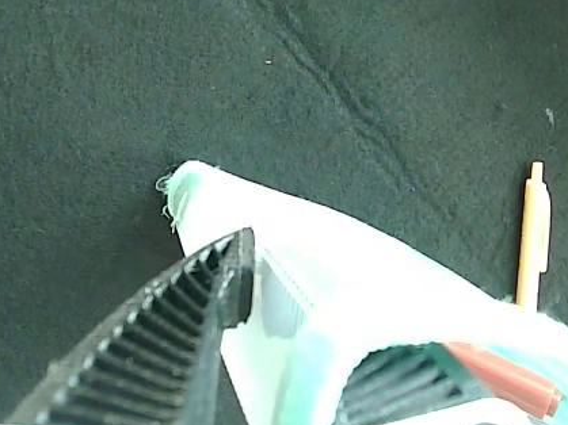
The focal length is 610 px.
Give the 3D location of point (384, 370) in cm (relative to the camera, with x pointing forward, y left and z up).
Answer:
(9.7, -1.6, -2.5)

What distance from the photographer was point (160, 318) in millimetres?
111

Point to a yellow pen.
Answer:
(530,233)

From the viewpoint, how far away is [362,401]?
92 mm

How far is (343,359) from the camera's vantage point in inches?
3.74

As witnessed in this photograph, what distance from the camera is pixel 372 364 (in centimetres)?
9.8

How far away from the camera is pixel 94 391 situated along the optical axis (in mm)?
93

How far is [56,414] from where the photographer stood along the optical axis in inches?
3.49

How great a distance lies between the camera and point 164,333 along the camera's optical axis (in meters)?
0.107

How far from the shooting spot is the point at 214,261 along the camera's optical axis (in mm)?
135
